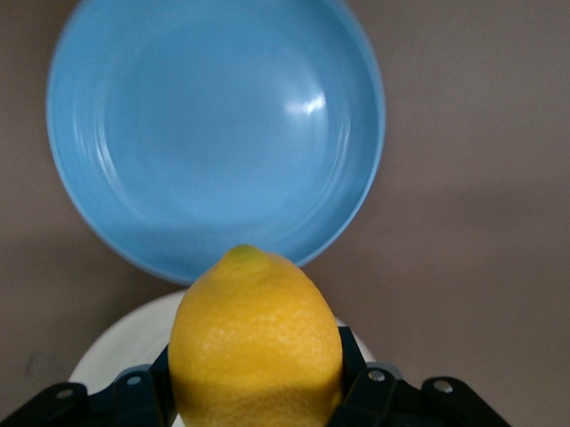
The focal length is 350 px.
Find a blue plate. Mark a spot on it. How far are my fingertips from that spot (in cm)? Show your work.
Where the fingertips would meet: pixel (264, 340), depth ~ 16.4 cm
Blue plate: pixel (216, 124), depth ~ 22.3 cm
Ahead = object depth - fingertip depth = 22.3 - 16.4 = 5.9 cm
Right of the fingertips ~ -3.5 cm
Down from the fingertips ~ -11.8 cm
Distance = sqrt(ahead**2 + right**2 + down**2) = sqrt(5.9**2 + (-3.5)**2 + (-11.8)**2) = 13.6 cm
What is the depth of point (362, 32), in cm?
22.1
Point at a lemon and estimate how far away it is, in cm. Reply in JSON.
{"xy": [256, 349], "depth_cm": 11.3}
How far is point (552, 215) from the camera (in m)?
0.250
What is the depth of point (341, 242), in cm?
24.4
